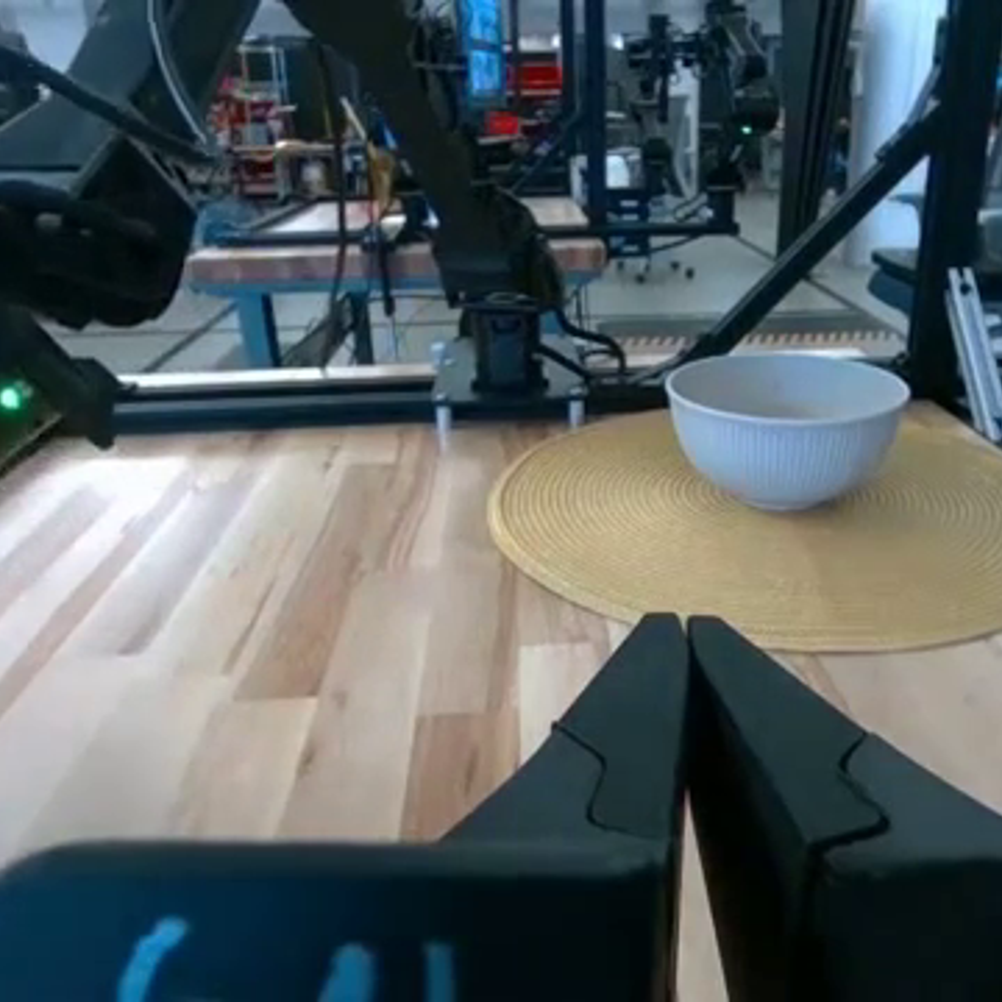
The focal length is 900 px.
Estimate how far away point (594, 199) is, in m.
2.120
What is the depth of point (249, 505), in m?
0.604
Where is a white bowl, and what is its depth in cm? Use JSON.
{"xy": [783, 463], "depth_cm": 53.0}
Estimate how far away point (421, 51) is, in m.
0.553
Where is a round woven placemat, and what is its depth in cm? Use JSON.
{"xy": [950, 552], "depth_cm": 52.5}
